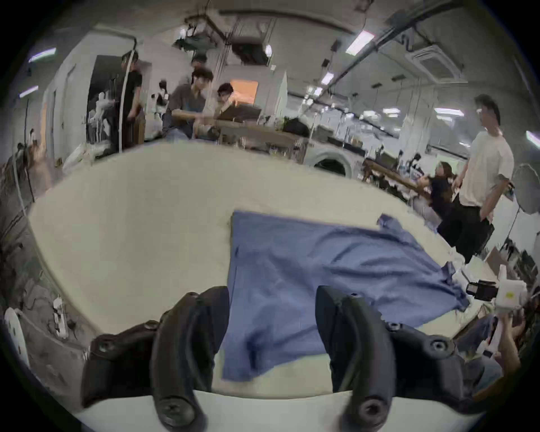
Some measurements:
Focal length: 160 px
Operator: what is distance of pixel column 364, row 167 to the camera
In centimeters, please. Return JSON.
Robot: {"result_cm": 139.9}
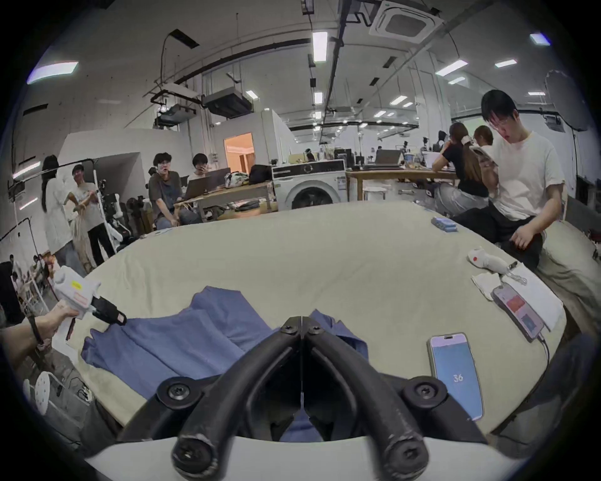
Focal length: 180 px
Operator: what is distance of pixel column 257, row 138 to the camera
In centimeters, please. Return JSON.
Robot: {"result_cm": 543.7}
